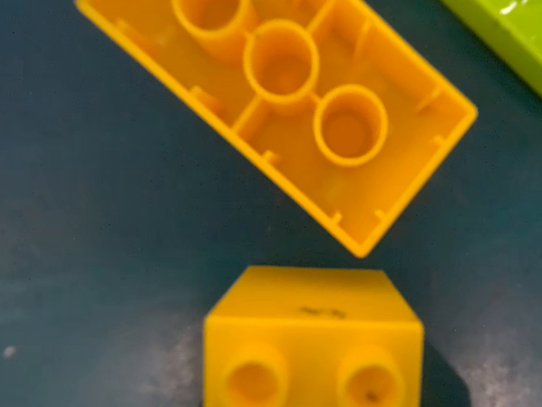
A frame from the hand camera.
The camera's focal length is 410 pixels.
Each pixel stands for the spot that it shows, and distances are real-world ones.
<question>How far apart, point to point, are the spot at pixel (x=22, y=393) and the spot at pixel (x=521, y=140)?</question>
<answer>126mm</answer>
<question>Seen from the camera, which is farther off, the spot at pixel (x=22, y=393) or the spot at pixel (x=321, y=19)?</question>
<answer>The spot at pixel (x=22, y=393)</answer>
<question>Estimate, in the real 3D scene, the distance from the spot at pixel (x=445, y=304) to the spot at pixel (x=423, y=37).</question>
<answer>56mm</answer>
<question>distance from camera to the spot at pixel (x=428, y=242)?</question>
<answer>89mm</answer>
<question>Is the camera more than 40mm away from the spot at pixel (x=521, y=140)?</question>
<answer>Yes</answer>
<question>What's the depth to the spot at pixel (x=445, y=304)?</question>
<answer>89mm</answer>
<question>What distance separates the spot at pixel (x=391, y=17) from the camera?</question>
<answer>87mm</answer>
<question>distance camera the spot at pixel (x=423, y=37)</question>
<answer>87mm</answer>
